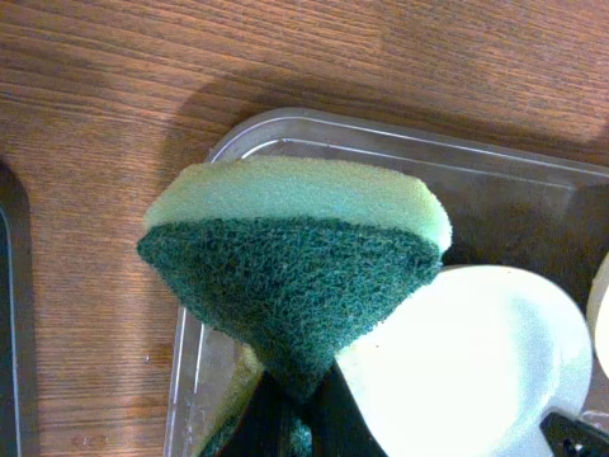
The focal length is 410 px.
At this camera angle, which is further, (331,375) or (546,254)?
(546,254)

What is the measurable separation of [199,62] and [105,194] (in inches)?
2.89

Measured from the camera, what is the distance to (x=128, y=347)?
21.0 cm

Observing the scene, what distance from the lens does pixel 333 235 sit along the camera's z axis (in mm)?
72

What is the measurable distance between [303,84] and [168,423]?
0.642 feet

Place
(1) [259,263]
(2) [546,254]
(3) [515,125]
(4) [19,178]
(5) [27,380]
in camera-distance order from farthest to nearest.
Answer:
(2) [546,254], (3) [515,125], (5) [27,380], (4) [19,178], (1) [259,263]

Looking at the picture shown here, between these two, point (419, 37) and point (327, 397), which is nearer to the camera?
point (327, 397)

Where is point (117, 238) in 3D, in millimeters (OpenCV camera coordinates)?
(-88, 5, 195)

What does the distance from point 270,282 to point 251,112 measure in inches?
5.44

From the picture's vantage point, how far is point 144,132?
0.185 meters

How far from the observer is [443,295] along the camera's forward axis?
0.778 ft

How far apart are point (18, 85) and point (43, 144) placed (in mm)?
25

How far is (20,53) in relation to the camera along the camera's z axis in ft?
0.544

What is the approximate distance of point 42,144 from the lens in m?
0.176

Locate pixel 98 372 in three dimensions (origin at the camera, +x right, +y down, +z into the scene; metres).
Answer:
(-0.106, 0.074, 0.210)

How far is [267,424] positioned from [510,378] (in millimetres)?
258

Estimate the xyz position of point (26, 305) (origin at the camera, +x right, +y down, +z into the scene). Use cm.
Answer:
(-12.7, 3.5, 18.7)

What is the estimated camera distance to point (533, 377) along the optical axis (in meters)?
0.274

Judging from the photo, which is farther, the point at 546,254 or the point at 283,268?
the point at 546,254

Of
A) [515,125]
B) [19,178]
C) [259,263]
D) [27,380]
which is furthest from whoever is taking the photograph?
[515,125]

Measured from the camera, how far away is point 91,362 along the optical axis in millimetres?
208

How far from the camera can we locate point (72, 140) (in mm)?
179

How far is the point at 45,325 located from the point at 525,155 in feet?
0.896
